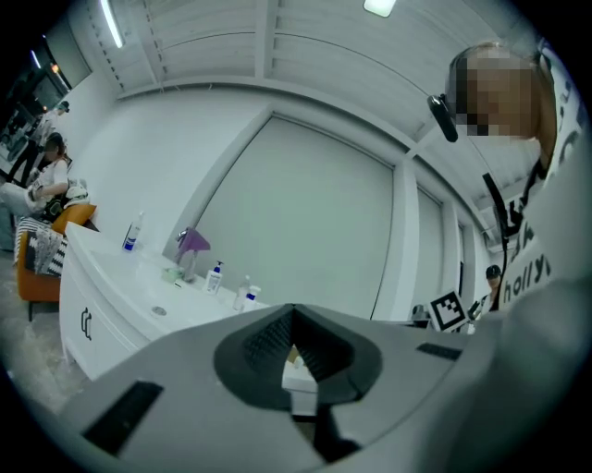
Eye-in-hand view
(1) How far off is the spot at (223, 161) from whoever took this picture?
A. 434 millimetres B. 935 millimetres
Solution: B
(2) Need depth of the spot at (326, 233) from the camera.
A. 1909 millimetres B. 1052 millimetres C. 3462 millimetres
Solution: B
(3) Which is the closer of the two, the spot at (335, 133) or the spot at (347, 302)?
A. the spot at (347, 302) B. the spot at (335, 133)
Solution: A
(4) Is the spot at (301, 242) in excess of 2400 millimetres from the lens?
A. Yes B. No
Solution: B
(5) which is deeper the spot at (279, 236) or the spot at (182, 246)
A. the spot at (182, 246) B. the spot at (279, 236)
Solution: B
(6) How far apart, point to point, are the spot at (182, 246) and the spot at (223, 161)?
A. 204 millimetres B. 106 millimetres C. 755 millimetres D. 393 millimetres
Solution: C
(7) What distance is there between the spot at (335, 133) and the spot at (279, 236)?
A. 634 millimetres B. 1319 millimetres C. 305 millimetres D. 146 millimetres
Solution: B
